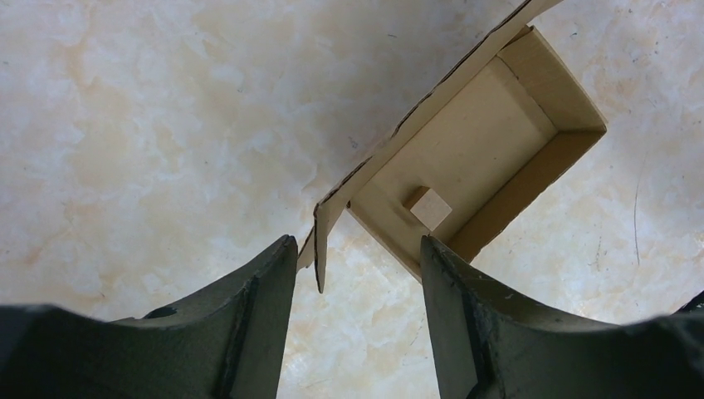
Question: At what distance from the camera does the spot at pixel 90,257 appear in cm? Answer in JSON.
Answer: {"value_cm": 28.4}

Question: Please tell me the depth of the spot at pixel 206,215 as seen from the camera. (Unit: cm) Answer in JSON.
Answer: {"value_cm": 28.9}

Question: The spot at pixel 206,215 is how far from the spot at pixel 359,103 in cm? Answer in JSON.
Answer: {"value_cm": 15.4}

Question: The spot at pixel 359,103: more than 50 cm from the lens or not? Answer in JSON.
Answer: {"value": false}

Question: Estimate the real-world distance between the spot at pixel 633,78 and the spot at pixel 146,130. (Unit: cm) Answer in JSON.
Answer: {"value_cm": 41.0}

Question: Depth of the spot at pixel 452,169 from the viewer in cm? Answer in JSON.
Answer: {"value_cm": 30.3}

